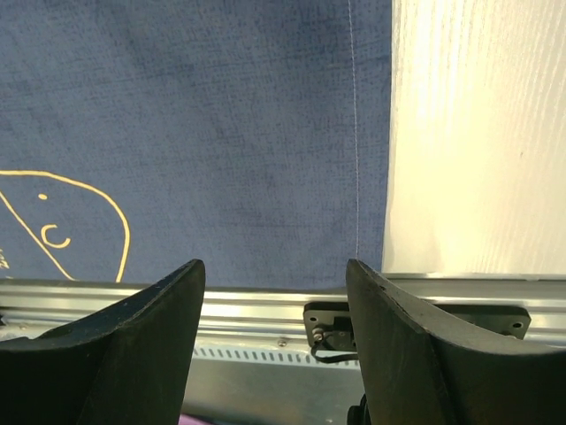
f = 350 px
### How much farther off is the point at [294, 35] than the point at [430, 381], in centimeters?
12.4

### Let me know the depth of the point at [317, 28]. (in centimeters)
18.8

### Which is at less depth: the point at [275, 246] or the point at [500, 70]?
point at [500, 70]

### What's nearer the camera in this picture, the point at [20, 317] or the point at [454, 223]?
point at [454, 223]

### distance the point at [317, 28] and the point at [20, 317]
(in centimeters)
50.3

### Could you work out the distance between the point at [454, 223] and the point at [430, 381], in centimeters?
21.5

